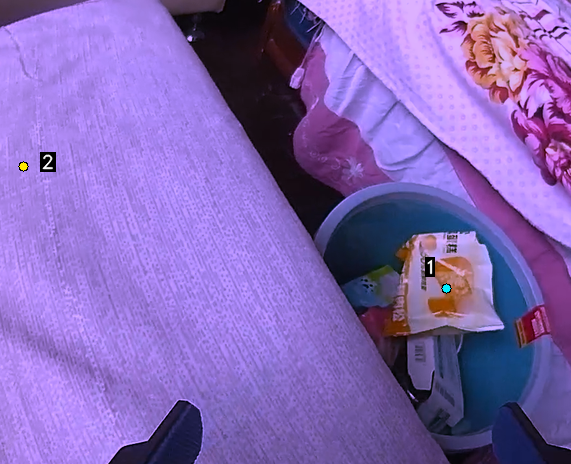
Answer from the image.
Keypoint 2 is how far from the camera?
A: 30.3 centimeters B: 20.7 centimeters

B

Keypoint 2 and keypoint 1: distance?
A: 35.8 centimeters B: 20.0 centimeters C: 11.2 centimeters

A

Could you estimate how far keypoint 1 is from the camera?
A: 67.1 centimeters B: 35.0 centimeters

B

